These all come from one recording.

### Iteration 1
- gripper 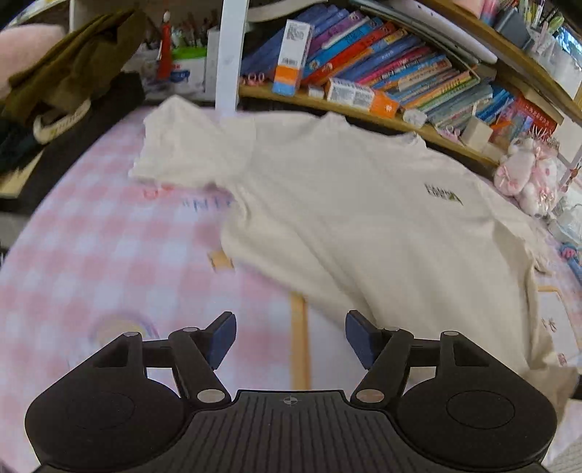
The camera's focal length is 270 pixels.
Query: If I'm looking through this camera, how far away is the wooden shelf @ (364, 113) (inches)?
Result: Approximately 18.3 inches.

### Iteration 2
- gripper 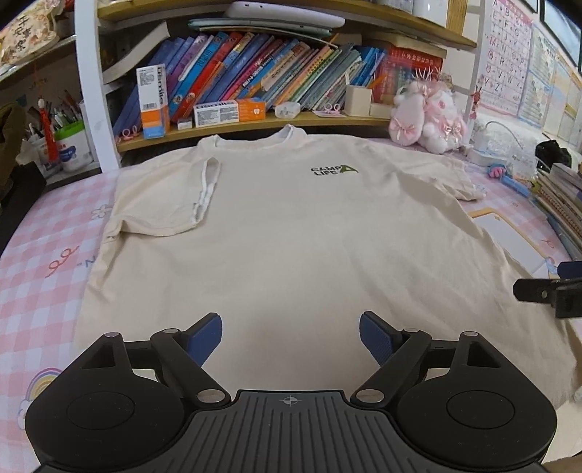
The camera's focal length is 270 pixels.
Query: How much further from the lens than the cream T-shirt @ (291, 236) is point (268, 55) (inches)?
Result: Roughly 6.5 inches farther from the camera.
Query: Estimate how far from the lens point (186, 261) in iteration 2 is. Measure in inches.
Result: Close to 10.3 inches.
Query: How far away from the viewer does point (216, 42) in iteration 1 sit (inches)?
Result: About 15.5 inches.
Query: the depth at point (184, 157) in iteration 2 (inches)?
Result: I'd say 17.6 inches.
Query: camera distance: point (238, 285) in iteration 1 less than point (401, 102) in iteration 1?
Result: yes
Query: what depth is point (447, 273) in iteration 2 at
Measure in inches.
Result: That's 10.2 inches.
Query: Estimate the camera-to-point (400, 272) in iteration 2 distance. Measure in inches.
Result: Approximately 10.2 inches.
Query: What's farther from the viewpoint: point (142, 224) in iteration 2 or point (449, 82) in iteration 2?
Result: Point (449, 82) in iteration 2 is deeper.
